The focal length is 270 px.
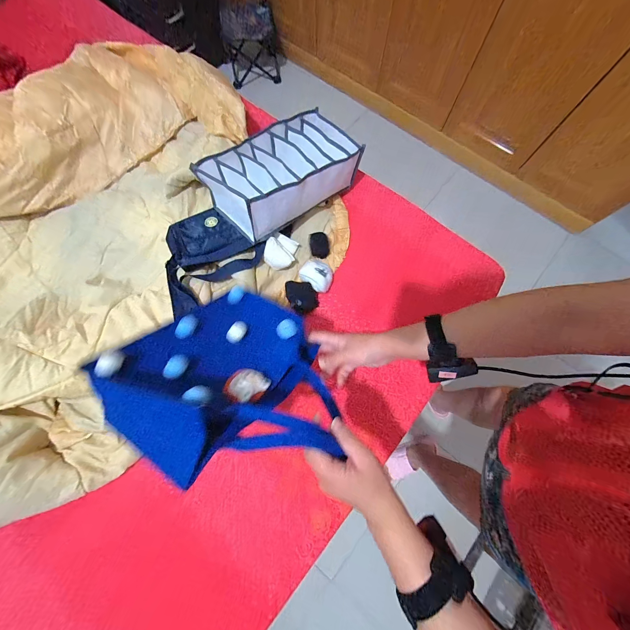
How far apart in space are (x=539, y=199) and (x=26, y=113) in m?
1.87

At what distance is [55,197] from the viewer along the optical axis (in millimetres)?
756

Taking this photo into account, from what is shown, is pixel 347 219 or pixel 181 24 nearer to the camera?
pixel 347 219

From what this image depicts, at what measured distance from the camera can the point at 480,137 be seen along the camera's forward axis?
3.997 ft

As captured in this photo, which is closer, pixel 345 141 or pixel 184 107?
pixel 345 141

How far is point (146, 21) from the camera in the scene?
54.86 inches

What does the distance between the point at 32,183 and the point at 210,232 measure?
0.53 meters

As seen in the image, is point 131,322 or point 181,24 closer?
point 131,322

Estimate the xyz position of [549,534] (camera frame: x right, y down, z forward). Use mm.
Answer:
(319, 299, 361)

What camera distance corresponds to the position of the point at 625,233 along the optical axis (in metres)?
1.43

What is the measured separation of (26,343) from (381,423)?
29.84 inches

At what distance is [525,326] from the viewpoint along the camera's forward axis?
318mm

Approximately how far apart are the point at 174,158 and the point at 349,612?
223.1 centimetres

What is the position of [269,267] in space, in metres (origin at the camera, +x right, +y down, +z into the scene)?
(-0.117, -0.123, 0.683)

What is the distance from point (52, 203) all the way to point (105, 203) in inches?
5.52

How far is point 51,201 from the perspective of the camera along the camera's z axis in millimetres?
755

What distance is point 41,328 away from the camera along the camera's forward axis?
0.58m

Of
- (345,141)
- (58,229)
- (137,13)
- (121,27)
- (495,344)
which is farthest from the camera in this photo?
(137,13)

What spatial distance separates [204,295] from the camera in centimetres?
64.4

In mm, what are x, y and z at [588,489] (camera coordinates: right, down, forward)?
(309, 197, 300)

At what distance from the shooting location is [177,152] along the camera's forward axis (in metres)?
0.78

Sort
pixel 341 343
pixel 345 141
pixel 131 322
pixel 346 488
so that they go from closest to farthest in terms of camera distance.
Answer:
pixel 346 488 → pixel 341 343 → pixel 131 322 → pixel 345 141

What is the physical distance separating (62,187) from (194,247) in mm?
480
